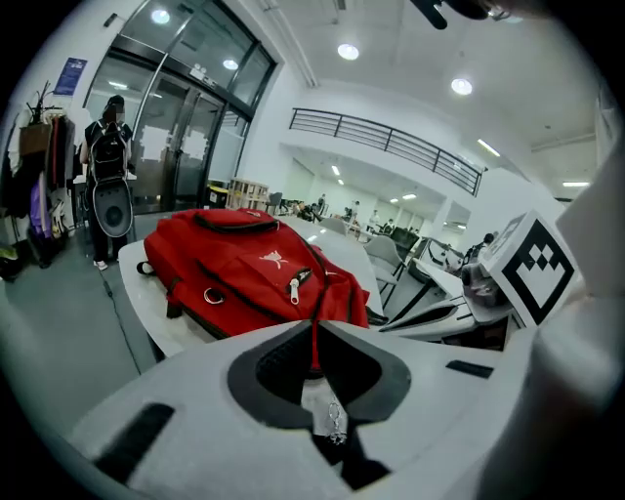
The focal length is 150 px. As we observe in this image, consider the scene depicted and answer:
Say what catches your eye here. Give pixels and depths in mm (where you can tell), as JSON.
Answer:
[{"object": "backpack", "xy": [254, 269], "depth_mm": 219}, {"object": "person", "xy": [121, 130]}]

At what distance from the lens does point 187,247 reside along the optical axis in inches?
7.68

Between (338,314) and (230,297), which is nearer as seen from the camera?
(230,297)

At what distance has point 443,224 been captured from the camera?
3.350 meters

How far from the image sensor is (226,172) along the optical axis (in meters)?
3.043

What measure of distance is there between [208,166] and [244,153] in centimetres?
97.0

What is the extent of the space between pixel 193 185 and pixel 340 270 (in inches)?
137.14

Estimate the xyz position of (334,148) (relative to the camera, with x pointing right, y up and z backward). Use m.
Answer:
(0.643, 2.826, -3.654)

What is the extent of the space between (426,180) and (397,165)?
873 millimetres

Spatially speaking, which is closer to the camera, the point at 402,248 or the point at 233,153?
the point at 402,248

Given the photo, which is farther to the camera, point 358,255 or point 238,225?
point 358,255

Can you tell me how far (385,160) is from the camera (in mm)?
3371

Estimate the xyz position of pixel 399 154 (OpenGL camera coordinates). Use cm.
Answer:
(236.1, 254.1, -321.2)

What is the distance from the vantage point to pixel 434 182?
3117 millimetres

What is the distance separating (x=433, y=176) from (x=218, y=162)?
17.676 ft

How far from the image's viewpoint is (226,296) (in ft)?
0.674

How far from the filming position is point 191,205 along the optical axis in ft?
8.459

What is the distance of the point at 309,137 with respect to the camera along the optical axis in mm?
3731
